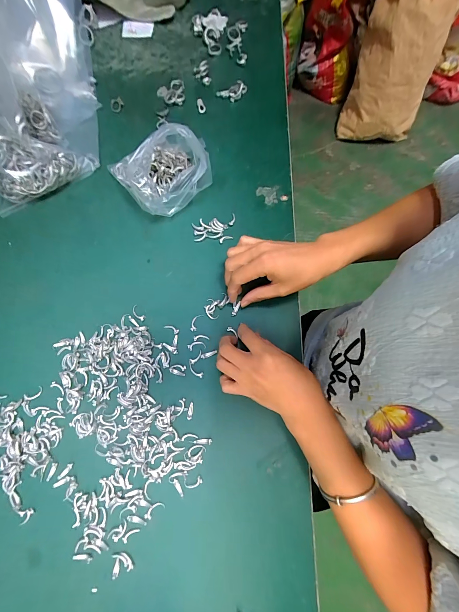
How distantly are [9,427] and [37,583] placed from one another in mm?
171

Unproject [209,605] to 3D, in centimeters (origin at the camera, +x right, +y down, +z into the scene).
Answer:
(-2.2, 32.6, 25.0)

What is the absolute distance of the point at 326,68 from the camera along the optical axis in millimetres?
1415

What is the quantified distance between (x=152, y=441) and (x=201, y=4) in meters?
0.76

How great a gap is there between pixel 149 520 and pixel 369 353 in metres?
0.29

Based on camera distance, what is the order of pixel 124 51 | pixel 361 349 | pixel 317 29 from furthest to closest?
1. pixel 317 29
2. pixel 124 51
3. pixel 361 349

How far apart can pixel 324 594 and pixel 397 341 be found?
3.732 ft

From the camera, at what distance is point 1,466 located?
10.89 inches

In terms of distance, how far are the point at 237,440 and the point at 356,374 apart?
0.16 meters

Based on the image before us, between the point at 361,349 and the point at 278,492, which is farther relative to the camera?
the point at 278,492

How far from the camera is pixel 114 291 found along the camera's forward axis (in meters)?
0.36

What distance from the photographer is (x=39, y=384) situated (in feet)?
1.02

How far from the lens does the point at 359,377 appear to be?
233 millimetres

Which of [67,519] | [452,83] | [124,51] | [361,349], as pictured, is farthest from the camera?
[452,83]

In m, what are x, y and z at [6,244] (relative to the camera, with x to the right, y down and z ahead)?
(-0.313, -0.081, 0.374)

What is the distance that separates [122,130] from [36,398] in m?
0.41

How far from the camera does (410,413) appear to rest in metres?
0.18

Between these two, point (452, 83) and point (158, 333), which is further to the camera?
point (452, 83)

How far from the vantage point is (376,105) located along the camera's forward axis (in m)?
1.27

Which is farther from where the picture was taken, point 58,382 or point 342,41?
point 342,41

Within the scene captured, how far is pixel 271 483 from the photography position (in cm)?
29.4

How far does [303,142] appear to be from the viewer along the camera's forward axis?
4.643 feet

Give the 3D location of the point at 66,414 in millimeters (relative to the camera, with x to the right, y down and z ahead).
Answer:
(-196, 133, 300)
